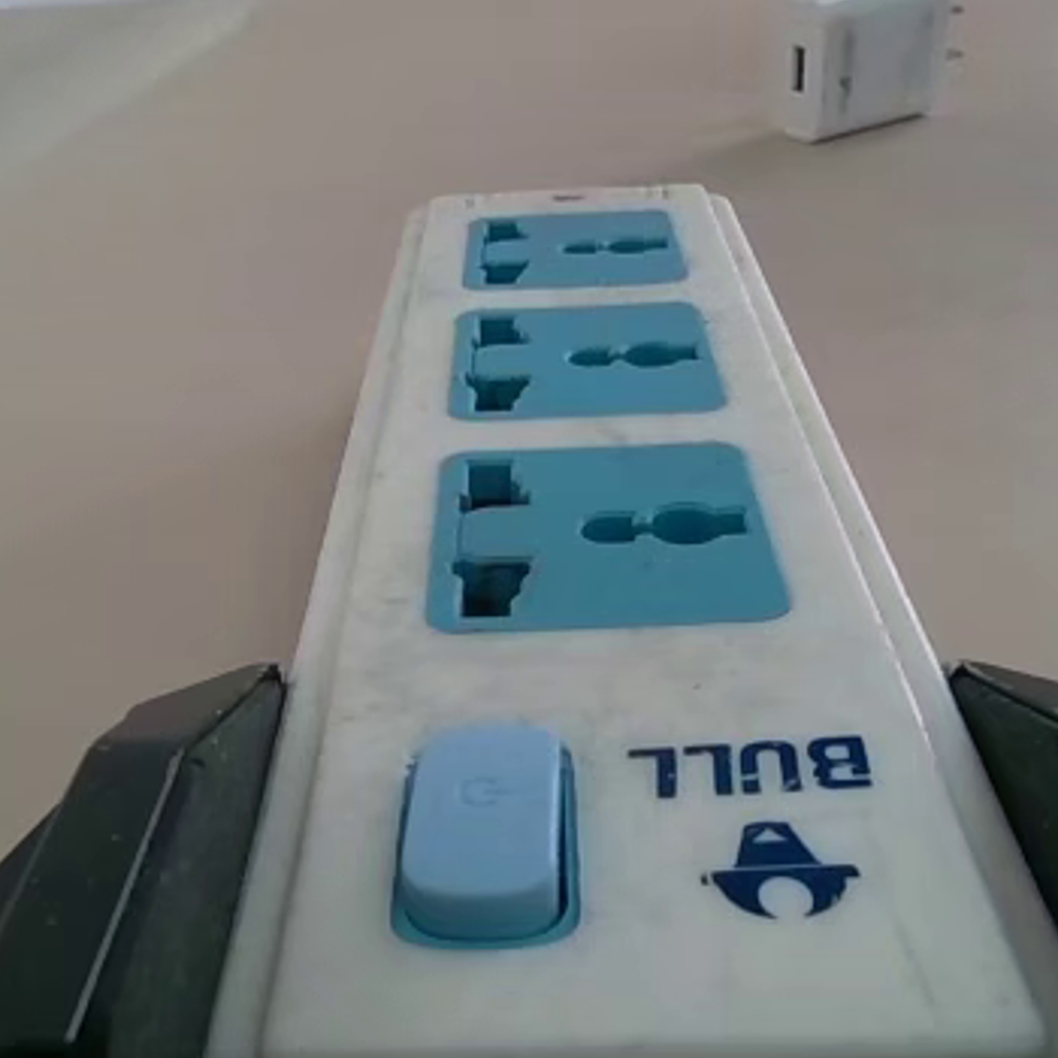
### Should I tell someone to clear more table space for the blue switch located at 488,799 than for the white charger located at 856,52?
No

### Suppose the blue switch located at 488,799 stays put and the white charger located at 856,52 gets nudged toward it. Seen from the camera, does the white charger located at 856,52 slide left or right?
Left

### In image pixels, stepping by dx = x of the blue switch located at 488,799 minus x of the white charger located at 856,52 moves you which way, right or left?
Left

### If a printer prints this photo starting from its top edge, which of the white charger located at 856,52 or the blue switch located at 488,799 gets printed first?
The white charger

